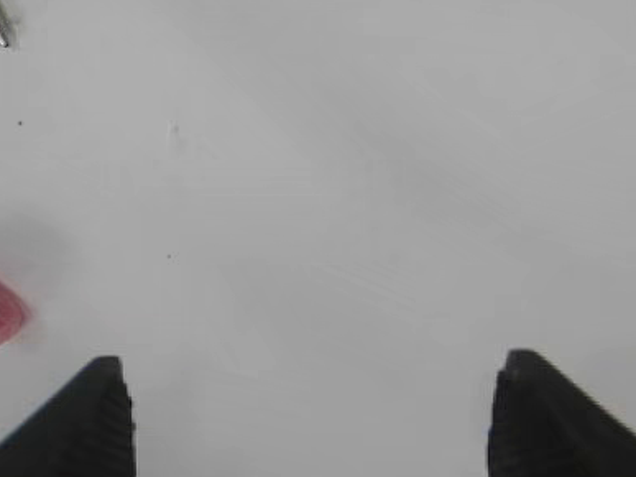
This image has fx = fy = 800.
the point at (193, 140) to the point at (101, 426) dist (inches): 10.0
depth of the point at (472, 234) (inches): 13.6
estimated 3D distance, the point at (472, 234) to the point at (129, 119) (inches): 6.1
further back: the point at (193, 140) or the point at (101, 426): point at (193, 140)
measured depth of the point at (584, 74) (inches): 13.2
